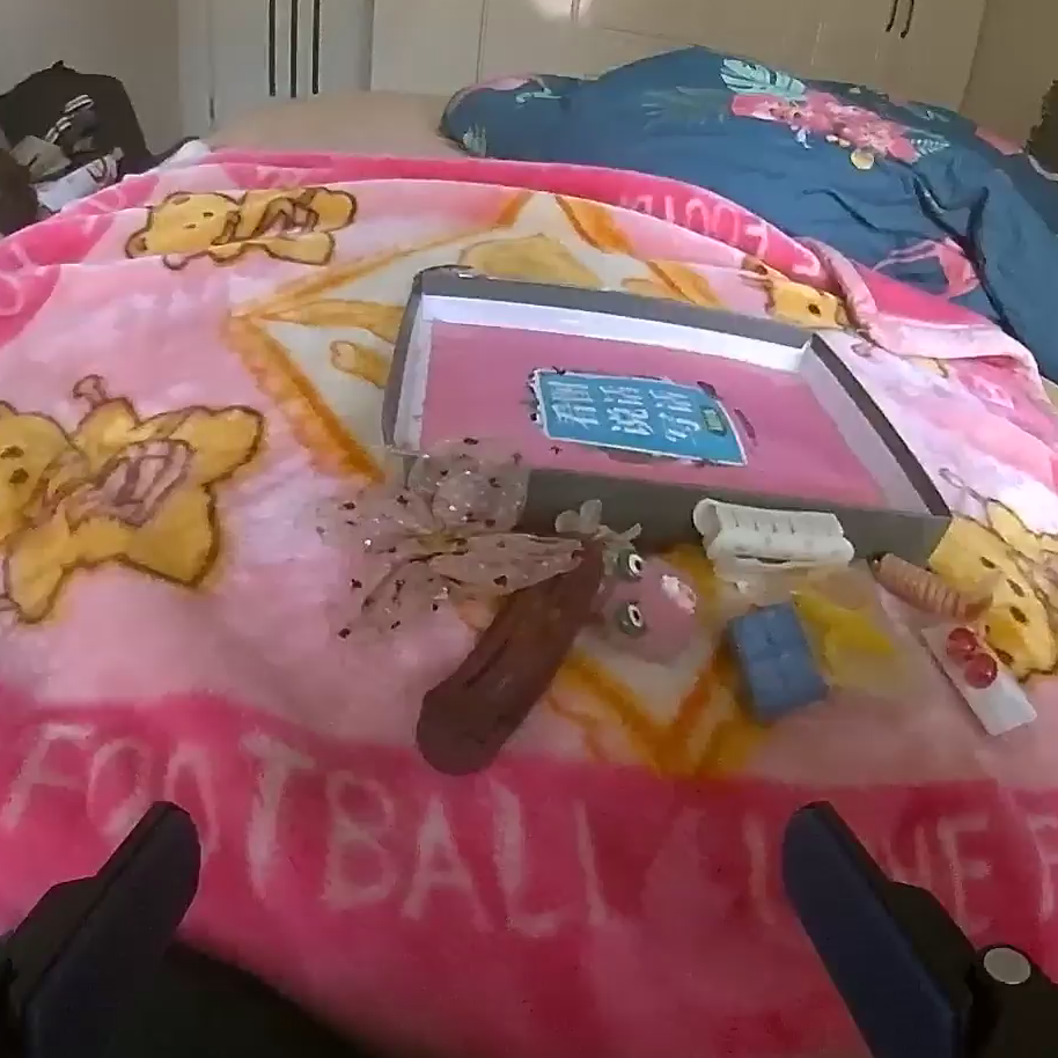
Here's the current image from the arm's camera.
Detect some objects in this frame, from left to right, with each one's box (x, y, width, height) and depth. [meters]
- gray shallow box: [383, 267, 566, 297]; 0.328 m
- brown eggplant toy: [417, 545, 187, 231]; 0.250 m
- pink toy with eyes: [598, 544, 101, 119]; 0.273 m
- blue block: [726, 604, 102, 121]; 0.268 m
- yellow plastic toy: [792, 581, 110, 111]; 0.273 m

